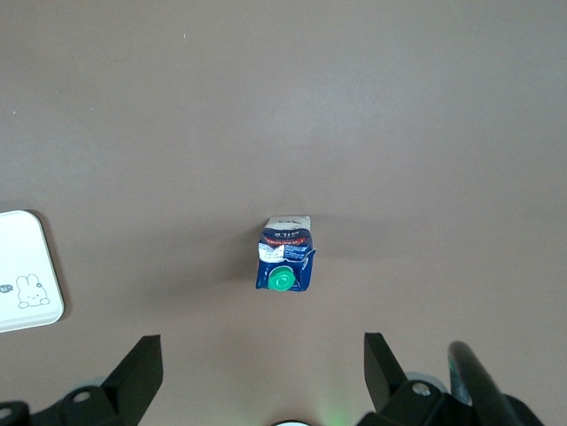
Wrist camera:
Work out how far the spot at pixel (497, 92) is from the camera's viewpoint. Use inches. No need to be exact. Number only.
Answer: 23
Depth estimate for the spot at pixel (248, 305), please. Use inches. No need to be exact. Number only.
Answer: 26
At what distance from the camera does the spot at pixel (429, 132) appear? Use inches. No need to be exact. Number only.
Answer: 24
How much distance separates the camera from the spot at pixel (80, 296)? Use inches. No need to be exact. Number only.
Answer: 25
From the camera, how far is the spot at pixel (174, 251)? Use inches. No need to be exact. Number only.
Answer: 25
